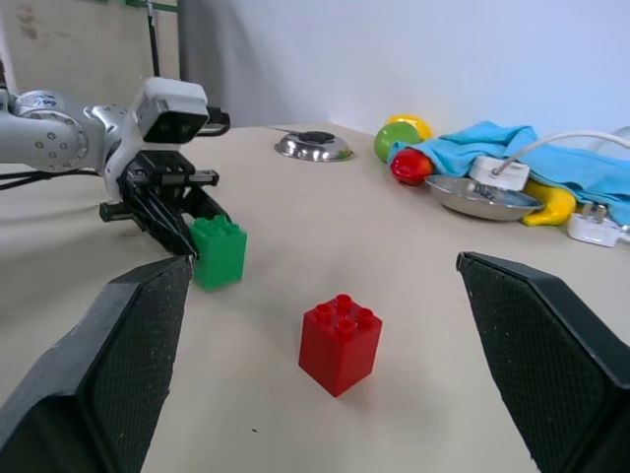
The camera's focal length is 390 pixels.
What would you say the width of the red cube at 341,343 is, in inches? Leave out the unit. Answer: 2.1
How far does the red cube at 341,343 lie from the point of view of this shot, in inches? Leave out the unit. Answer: 8.1
